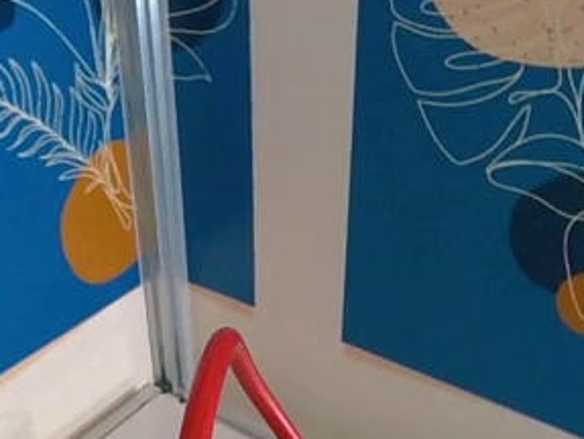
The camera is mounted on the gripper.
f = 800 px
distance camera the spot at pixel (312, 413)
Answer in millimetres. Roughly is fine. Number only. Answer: 914
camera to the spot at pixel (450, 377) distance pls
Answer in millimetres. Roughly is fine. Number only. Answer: 786
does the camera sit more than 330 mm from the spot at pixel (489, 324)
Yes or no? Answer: yes
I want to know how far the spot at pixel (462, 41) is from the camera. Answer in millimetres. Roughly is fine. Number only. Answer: 653
